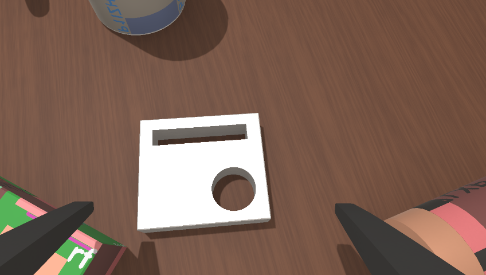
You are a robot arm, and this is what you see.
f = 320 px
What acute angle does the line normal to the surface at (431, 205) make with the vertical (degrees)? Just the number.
71
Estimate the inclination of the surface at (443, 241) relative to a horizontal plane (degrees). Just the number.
24
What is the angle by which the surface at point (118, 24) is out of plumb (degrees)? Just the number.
0
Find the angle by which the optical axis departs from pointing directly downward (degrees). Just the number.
21
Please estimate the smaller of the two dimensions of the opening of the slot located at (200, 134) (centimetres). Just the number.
1.0
